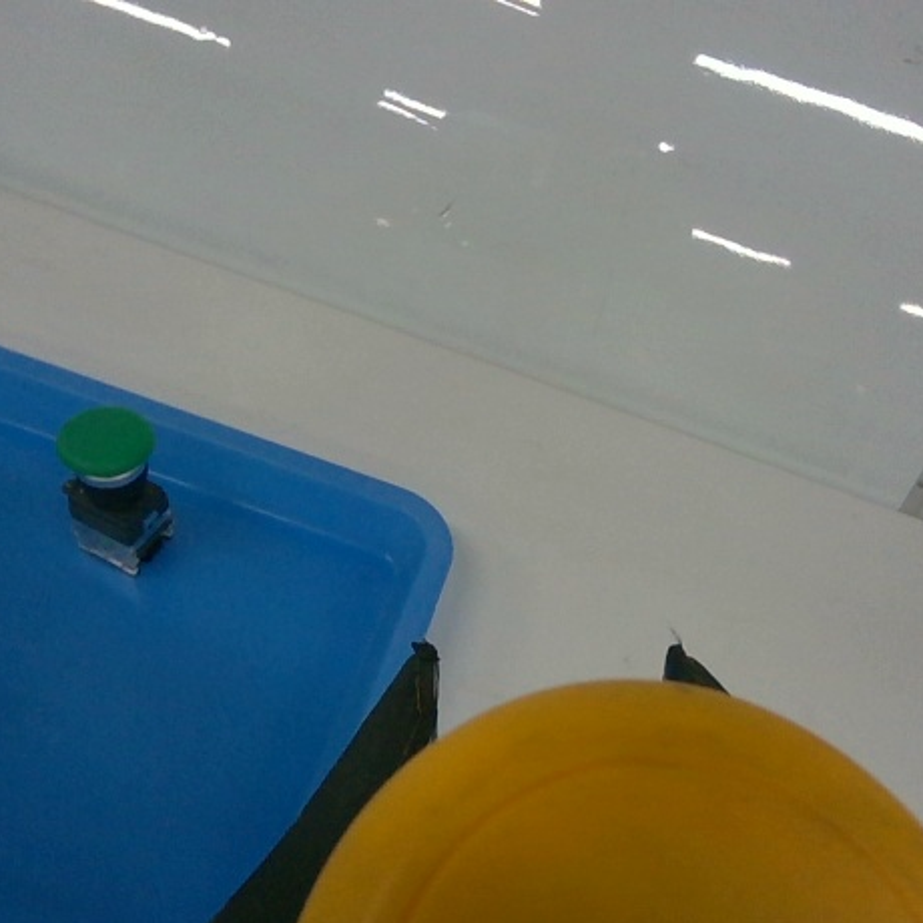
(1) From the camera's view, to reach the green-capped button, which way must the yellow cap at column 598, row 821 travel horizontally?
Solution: left
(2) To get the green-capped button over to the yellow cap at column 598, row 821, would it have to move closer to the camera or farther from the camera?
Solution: closer
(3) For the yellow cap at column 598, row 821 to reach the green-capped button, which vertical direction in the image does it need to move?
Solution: up
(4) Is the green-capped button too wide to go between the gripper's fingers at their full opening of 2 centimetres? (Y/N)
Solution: Y
